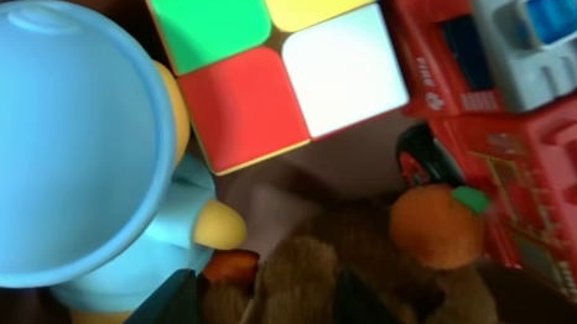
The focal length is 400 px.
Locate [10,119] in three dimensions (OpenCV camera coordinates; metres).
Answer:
(-0.049, -0.008, 0.068)

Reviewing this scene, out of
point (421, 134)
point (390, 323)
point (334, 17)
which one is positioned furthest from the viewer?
point (421, 134)

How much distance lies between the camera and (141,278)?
104 mm

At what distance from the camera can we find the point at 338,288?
90mm

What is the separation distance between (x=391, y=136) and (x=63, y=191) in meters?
0.108

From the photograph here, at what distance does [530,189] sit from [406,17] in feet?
0.158

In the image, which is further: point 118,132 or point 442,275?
point 442,275

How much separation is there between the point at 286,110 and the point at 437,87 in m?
0.039

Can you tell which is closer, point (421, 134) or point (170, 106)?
point (170, 106)

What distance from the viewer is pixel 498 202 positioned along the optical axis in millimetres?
104

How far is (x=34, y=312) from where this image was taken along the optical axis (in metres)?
0.115

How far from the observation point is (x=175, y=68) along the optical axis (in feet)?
0.294

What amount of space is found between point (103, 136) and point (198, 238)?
43mm

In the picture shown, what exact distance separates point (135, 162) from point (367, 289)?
51 millimetres

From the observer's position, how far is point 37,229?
0.232 ft

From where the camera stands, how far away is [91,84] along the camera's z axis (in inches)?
2.77

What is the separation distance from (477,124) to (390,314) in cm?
5.0

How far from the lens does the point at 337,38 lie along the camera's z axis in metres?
0.090

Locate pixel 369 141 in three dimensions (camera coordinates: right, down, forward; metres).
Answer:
(0.029, -0.007, 0.144)

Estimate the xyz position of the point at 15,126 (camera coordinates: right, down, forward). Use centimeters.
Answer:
(-4.8, -0.6, 6.8)

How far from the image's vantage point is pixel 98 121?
7.1 cm

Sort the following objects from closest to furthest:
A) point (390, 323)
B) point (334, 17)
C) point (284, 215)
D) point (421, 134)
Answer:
point (390, 323) → point (334, 17) → point (421, 134) → point (284, 215)

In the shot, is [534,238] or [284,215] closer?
[534,238]
